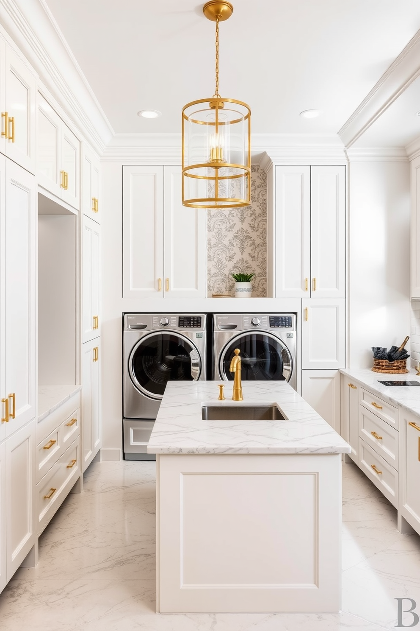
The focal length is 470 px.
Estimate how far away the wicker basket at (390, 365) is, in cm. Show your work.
Edge pixels: (371, 369), (408, 370)
Actual span ≈ 26.8 cm
Span in pixels = √((408 − 371)² + (370 − 369)²) = 37 px
Depth = focal length × actual span / span in pixels = 470 × 26.8 / 37 = 340.4 cm
